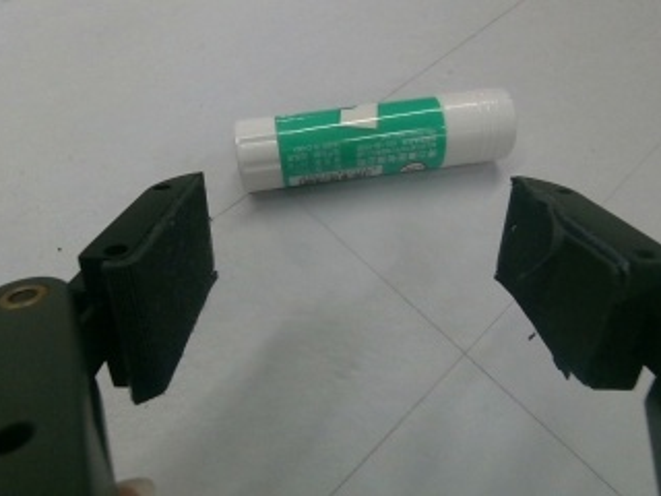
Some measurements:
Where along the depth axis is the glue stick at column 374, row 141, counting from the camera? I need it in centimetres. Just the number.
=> 15.2
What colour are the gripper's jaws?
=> The gripper's jaws are black.
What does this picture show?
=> A capped tube with a printed label lies on its side on a pale surface marked with thin crossing lines, in front of two open gripper jaws.
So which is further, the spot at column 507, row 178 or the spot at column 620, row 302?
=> spot at column 507, row 178
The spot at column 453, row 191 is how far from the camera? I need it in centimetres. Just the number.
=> 16.6
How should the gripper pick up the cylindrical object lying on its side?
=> Close the jaws gently across its narrow width near the middle so it doesn't roll away.
